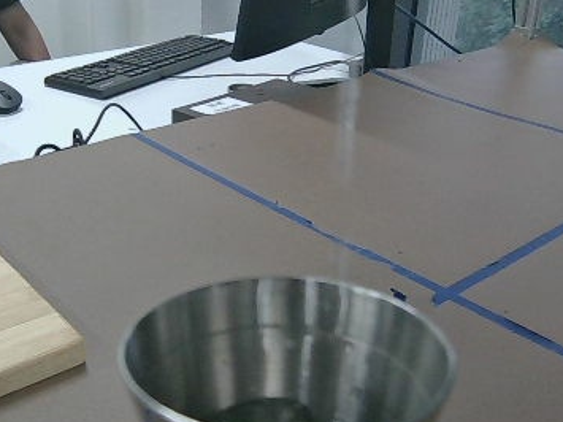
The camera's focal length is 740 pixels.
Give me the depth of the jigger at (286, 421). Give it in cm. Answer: 14.8 cm.
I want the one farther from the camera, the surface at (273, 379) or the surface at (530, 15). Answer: The surface at (530, 15).
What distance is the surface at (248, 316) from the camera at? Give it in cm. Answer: 15.0 cm.
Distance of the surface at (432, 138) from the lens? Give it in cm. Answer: 82.5 cm.
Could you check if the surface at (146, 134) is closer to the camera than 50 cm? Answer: No.
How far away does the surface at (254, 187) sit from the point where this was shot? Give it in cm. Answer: 67.5 cm.
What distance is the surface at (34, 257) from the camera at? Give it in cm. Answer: 53.6 cm.
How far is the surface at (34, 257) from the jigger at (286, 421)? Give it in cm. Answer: 43.0 cm.
